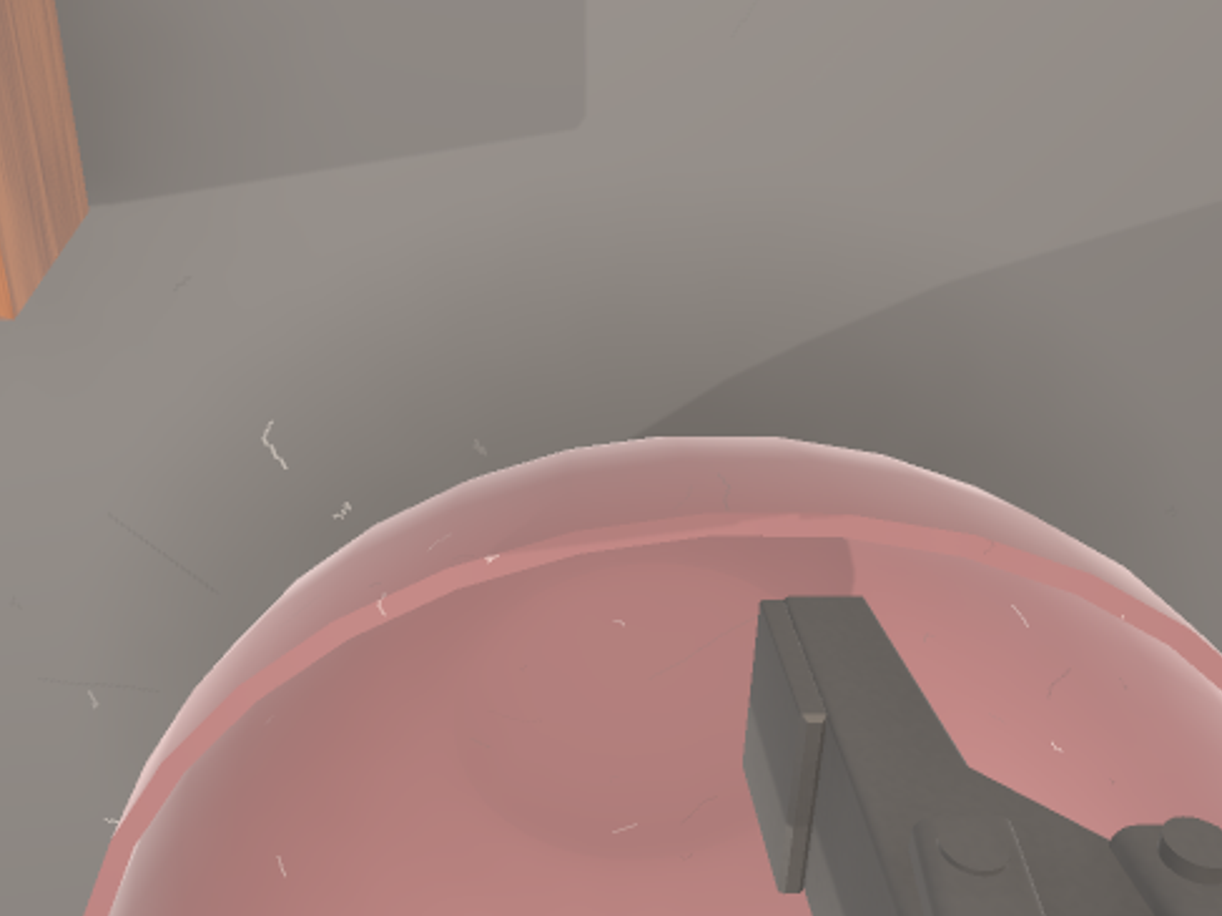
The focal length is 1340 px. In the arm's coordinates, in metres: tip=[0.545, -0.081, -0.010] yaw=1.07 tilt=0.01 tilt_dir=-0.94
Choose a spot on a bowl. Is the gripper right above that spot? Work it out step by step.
Bowl: pixel (611, 741)
Going straight down, the gripper lands at: (386, 293)
Offset right in the picture: about 0.038 m
Offset up in the picture: about -0.086 m
Picture right, in the arm's axes = (cos(yaw), sin(yaw)) = (cos(1.07), sin(1.07)) = (0.480, 0.877)
Picture up, in the arm's axes = (-sin(yaw), cos(yaw)) = (-0.877, 0.480)
Move = offset right * picture right + offset up * picture up = 0.038 * (0.480, 0.877) + (-0.086) * (-0.877, 0.480) = (0.094, -0.008) m
New position = tip + move = (0.545, -0.081) + (0.094, -0.008) = (0.639, -0.089) m
Distance to move = sqrt(0.094^2 + (-0.008)^2) = 0.094 m
Lined up (within 0.02 m)? 0.094 >= 0.02, so no
